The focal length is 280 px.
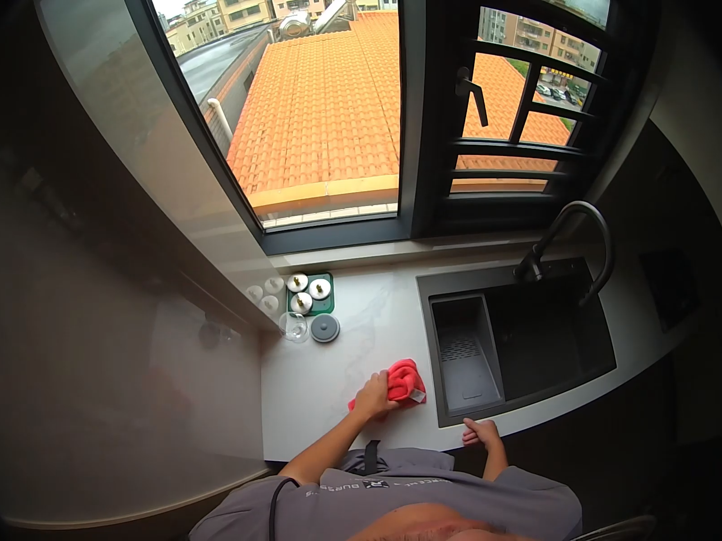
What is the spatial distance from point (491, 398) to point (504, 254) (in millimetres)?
483

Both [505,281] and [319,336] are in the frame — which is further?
[505,281]

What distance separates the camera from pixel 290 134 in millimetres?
4703

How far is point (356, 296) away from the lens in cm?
86.1

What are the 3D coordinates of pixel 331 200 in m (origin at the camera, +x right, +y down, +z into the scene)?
(-0.469, -1.136, 4.352)

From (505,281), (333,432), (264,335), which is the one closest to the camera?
(333,432)

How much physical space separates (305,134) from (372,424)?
204.74 inches

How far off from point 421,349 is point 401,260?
11.38 inches

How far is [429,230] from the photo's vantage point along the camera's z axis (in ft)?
2.811

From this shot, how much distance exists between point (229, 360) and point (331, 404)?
1.137ft

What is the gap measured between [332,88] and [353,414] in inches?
277.29

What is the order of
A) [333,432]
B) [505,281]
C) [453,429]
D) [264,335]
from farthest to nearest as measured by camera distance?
[505,281] → [264,335] → [453,429] → [333,432]

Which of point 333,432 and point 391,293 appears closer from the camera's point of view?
point 333,432

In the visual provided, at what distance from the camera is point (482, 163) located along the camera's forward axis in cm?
406.6

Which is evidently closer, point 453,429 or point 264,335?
point 453,429

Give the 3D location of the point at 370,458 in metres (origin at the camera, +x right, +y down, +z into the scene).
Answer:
(0.022, 0.361, 0.444)

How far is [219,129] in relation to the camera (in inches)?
226.09

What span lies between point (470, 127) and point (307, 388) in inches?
216.68

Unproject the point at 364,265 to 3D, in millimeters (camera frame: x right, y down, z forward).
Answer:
(10, -15, 891)

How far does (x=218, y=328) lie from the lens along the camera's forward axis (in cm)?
78.7

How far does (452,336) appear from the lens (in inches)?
36.88

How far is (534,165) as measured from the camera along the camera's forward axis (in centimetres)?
414.0

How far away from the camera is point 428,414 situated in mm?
683
